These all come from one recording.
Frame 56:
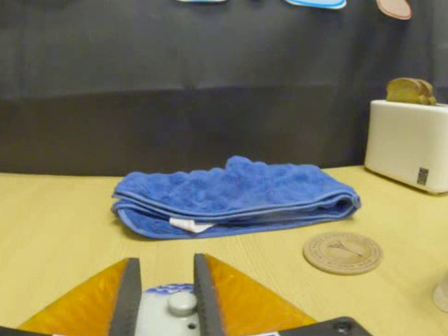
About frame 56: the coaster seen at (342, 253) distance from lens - 301 millimeters
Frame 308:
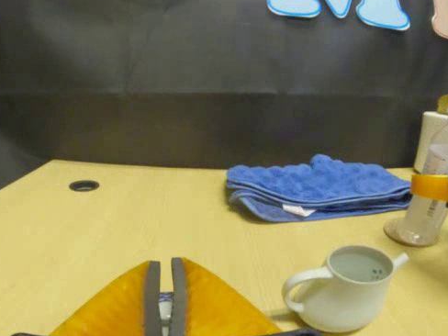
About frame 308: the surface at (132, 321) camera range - 87 millimeters
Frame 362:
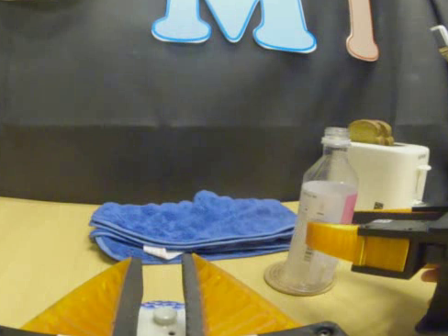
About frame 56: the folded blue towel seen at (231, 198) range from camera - 409 millimeters
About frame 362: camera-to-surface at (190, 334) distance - 80 millimeters
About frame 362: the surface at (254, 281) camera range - 340 millimeters
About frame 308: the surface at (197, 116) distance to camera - 596 millimeters
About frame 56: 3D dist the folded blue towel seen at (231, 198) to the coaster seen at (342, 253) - 176 millimeters
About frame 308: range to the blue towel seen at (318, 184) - 496 millimeters
